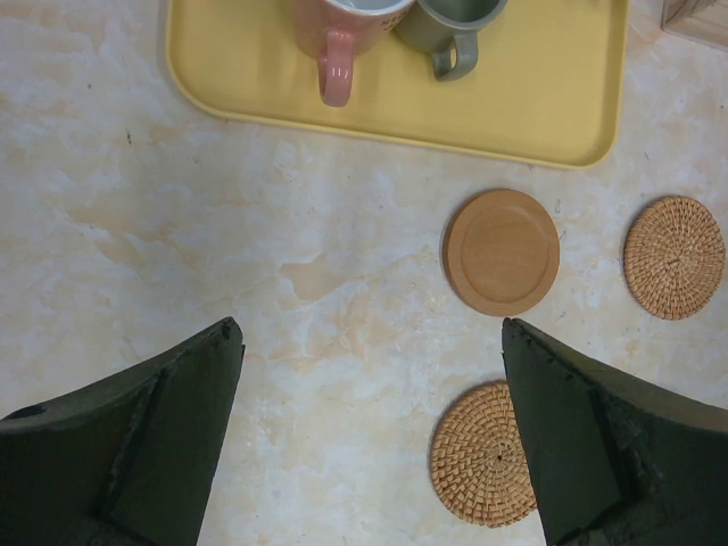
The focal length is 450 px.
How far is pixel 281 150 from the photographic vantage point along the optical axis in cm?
27.7

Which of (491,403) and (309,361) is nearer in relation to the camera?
(309,361)

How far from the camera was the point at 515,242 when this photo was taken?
315mm

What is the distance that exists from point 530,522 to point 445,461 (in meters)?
0.094

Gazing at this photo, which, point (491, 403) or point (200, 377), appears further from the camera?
point (491, 403)

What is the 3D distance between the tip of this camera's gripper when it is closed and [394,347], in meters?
0.157

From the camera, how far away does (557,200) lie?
0.328 meters

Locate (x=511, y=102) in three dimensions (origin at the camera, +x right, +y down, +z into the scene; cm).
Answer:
(10.0, -12.1, 31.3)

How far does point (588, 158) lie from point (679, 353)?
0.182 m

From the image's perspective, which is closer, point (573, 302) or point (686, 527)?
point (686, 527)

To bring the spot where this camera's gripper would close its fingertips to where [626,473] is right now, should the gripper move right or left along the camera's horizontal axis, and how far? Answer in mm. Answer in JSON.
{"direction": "right", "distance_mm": 43}

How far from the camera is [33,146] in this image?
24.4 centimetres

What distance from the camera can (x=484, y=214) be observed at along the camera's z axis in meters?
0.308

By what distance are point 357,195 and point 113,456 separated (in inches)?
9.18

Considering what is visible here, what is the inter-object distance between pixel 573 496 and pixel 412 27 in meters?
0.257

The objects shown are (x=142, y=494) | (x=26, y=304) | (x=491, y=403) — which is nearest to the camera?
(x=142, y=494)

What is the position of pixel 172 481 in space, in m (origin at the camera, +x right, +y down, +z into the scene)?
(-0.044, 0.047, 0.098)

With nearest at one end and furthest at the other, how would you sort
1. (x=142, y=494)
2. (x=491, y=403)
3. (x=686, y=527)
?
(x=686, y=527) → (x=142, y=494) → (x=491, y=403)

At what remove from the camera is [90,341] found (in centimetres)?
25.6

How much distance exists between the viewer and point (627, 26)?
13.17 inches

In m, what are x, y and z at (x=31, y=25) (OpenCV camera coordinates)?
(-0.185, -0.136, 0.241)

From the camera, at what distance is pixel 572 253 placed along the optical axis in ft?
1.095

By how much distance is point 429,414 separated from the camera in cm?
31.1

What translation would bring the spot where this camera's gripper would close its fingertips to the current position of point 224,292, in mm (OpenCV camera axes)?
(-90, -7, 124)

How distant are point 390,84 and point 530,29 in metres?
0.115

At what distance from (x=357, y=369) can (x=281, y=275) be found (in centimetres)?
8.0

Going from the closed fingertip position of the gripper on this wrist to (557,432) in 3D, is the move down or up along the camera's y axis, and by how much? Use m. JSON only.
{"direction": "down", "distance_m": 0.018}
